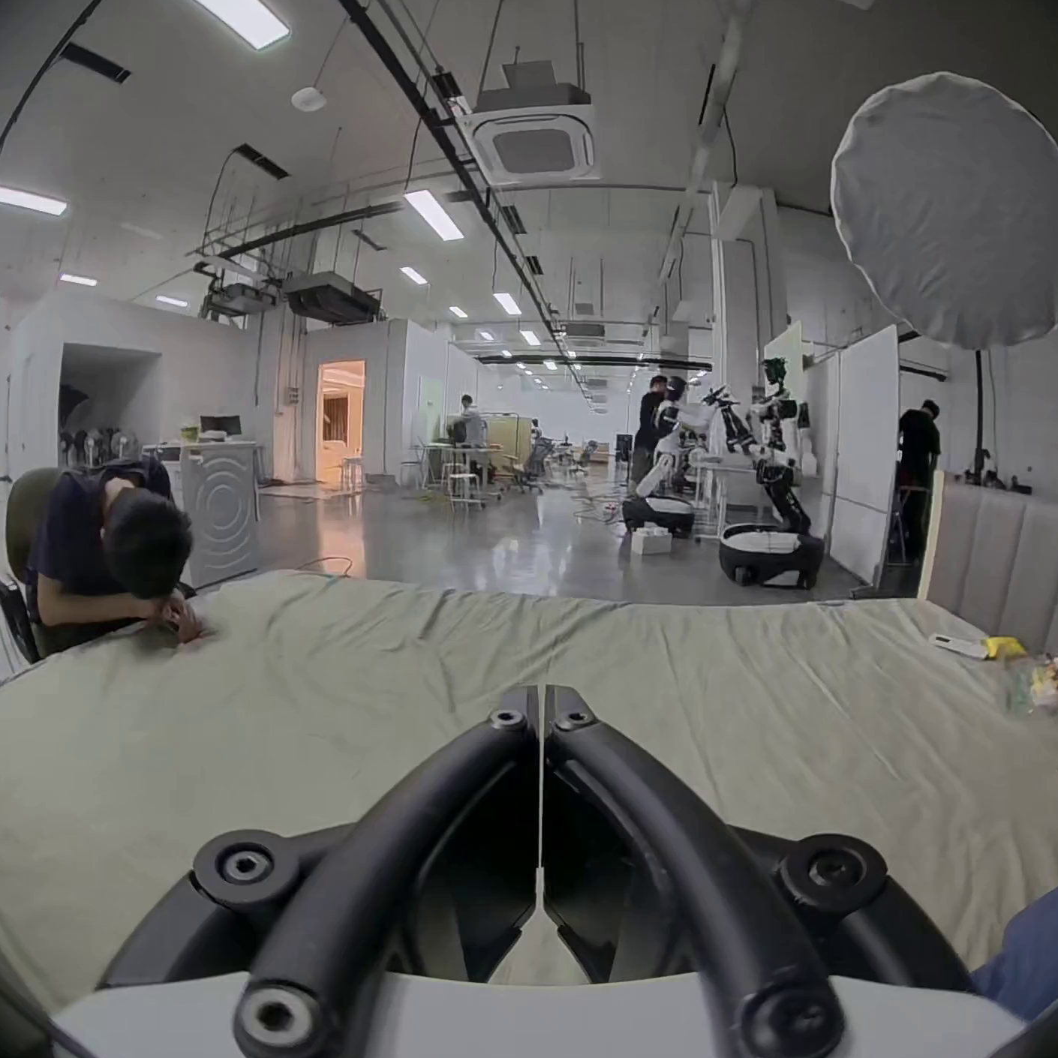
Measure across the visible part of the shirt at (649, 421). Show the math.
Real span ≈ 61.9 cm
Edge pixels: (645, 448), (654, 391)
Apparent span = √((654 - 645)² + (448 - 391)²) = 58 px
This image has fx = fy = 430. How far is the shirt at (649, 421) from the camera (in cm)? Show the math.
Distance from the camera = focal length · real span / apparent span = 430 · 61.9 / 58 = 458.9 cm
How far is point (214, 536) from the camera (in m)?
2.018
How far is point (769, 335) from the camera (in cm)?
530.7
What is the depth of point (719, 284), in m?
5.454
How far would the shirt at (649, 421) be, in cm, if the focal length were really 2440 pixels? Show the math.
Distance from the camera = focal length · real span / apparent span = 2440 · 61.9 / 58 = 2604.1 cm
